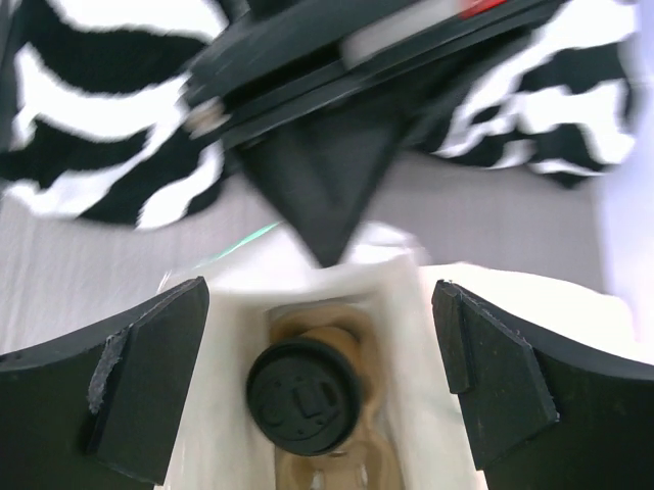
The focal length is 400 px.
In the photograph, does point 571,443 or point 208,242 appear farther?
point 208,242

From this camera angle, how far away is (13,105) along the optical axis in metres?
0.323

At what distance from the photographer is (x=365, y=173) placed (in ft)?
0.478

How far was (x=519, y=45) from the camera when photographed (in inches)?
4.16

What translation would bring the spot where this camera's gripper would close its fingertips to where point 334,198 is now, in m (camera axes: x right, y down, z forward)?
(0.005, -0.036, 0.004)

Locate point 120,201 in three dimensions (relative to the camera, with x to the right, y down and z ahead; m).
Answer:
(-0.196, -0.041, 0.375)

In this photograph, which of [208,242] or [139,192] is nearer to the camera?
[139,192]

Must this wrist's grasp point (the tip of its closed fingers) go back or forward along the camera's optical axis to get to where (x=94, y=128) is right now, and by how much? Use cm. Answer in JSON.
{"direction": "forward", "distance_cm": 15.9}

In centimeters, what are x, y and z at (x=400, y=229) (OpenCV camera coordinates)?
(8.3, -1.8, 46.7)

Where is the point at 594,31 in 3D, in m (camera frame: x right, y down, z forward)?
(0.258, -0.207, 0.384)

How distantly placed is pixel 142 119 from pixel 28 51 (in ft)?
0.322

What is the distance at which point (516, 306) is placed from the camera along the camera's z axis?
451mm

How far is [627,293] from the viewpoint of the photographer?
494 mm

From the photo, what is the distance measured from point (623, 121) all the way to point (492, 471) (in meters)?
0.478

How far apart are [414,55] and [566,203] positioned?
0.516 metres

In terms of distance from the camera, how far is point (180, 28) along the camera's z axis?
30.0cm

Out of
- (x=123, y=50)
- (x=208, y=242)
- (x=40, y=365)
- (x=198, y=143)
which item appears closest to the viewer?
(x=40, y=365)

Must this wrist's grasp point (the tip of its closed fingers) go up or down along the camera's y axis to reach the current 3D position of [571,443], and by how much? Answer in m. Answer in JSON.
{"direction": "down", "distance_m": 0.017}

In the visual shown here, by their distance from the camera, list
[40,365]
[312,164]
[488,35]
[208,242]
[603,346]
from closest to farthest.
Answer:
[40,365] → [488,35] → [312,164] → [208,242] → [603,346]

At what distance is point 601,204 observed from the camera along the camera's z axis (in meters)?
0.538

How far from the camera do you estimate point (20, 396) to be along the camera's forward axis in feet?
0.199

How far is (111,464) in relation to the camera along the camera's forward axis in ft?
0.285

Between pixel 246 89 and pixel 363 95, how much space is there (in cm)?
3.7

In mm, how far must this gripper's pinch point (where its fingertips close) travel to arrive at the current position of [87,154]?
272

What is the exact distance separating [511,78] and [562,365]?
1.237 ft

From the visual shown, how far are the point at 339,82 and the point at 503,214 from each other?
1.462ft

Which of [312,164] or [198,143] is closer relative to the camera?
[312,164]
